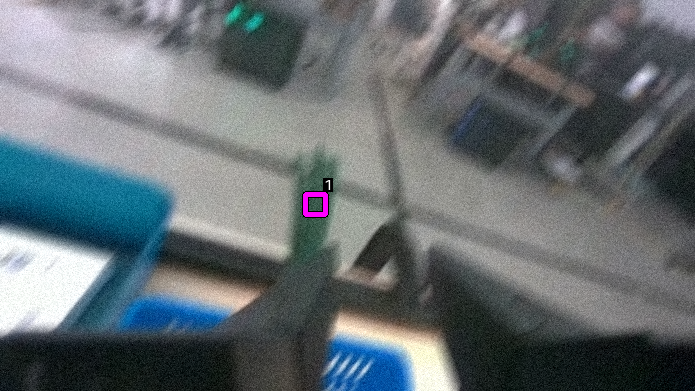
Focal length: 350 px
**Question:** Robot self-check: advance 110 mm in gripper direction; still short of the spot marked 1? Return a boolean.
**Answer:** false

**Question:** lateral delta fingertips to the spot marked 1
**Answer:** left 27 mm

